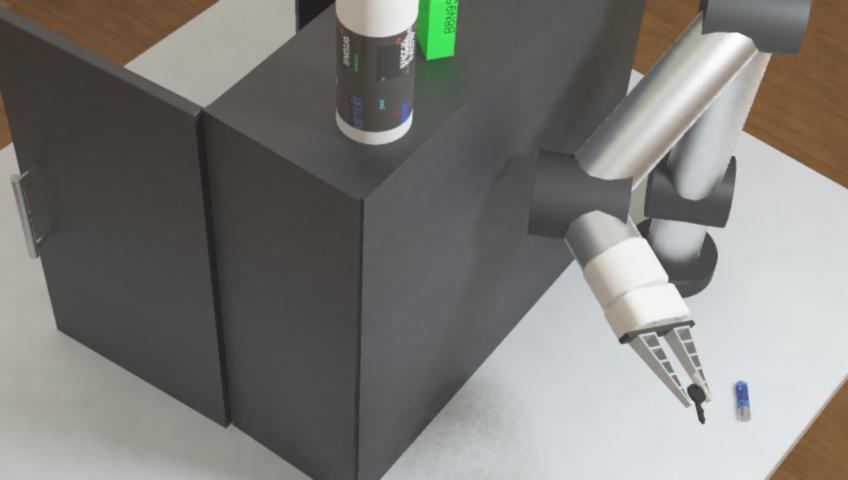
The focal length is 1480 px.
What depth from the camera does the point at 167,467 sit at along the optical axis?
1.656 meters

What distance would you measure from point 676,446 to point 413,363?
0.353 metres

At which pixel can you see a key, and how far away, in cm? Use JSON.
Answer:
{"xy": [698, 398], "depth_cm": 139.9}

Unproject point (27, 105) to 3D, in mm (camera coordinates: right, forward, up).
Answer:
(-392, 1459, 133)

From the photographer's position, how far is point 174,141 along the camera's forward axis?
1353 mm

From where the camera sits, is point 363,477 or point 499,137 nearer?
point 499,137

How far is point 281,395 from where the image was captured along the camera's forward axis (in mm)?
1571

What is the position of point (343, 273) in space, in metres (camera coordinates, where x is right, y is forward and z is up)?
(-0.073, 1.338, -0.030)

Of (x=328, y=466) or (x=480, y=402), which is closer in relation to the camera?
(x=328, y=466)

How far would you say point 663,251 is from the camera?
1.818m

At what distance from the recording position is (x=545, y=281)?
1821 mm

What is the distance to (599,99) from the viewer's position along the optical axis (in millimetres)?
1649

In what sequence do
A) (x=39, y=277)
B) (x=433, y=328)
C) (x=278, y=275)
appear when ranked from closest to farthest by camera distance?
(x=278, y=275) → (x=433, y=328) → (x=39, y=277)

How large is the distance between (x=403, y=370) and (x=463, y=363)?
174 millimetres

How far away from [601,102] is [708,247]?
30.2 centimetres

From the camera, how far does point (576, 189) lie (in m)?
1.446

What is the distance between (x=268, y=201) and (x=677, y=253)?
65.6cm

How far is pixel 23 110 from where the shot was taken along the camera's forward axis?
146.9 centimetres
